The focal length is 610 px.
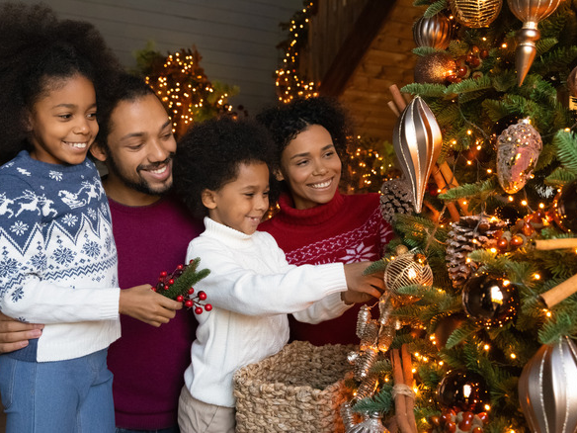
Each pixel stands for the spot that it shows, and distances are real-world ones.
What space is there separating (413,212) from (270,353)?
1.73 ft

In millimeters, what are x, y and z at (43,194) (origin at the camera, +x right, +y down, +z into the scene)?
(-551, -50, 1371)

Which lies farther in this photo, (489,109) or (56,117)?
(56,117)

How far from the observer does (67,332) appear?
1374 millimetres

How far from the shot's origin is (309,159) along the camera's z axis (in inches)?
72.4

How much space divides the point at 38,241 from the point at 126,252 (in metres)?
0.40

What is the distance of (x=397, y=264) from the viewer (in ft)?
3.47

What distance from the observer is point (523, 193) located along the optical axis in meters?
1.02

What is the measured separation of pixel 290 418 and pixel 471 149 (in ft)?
2.12

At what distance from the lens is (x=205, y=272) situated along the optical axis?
1.28 meters

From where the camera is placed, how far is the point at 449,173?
112 cm

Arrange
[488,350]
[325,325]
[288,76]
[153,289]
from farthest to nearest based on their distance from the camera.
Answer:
[288,76] → [325,325] → [153,289] → [488,350]

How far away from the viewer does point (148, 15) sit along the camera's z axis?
5621 millimetres

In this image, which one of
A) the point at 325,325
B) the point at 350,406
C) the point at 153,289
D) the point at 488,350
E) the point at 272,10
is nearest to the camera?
the point at 488,350

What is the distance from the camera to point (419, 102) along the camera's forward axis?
1005 millimetres

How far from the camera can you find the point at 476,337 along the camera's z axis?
998 mm

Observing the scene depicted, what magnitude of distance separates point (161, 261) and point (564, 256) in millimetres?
1142

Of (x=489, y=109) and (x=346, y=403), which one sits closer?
(x=489, y=109)

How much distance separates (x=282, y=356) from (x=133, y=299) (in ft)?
1.29

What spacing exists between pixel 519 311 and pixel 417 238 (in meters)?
0.30

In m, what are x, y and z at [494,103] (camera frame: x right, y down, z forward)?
(0.34, -0.19, 1.00)

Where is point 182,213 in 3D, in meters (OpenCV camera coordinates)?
(-0.32, -0.01, 1.81)

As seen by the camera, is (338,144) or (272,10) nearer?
(338,144)
